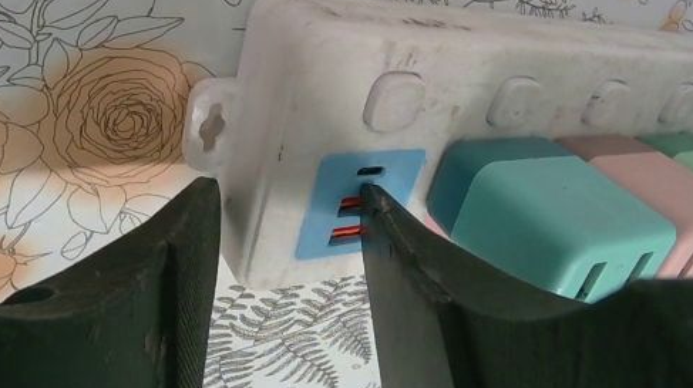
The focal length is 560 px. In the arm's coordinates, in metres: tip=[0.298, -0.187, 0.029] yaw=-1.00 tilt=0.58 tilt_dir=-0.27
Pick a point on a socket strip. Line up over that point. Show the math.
Socket strip: pixel (343, 74)
Going straight down, the gripper lands at: (288, 192)
Error right in the image ≈ 0.009 m
Error up in the image ≈ 0.037 m
Image right, in the arm's axes = (cos(yaw), sin(yaw)) = (cos(-1.00), sin(-1.00)) = (0.540, -0.841)
Image up, in the arm's axes = (-sin(yaw), cos(yaw)) = (0.841, 0.540)
Move = error right × image right + error up × image up = 0.009 × (0.540, -0.841) + 0.037 × (0.841, 0.540) = (0.036, 0.012) m
New position = tip + move = (0.298, -0.187) + (0.036, 0.012) = (0.334, -0.175) m
Length of the move = √(0.036² + 0.012²) = 0.038 m
Already lined up (within 0.02 m)? 0.038 ≥ 0.02, so no
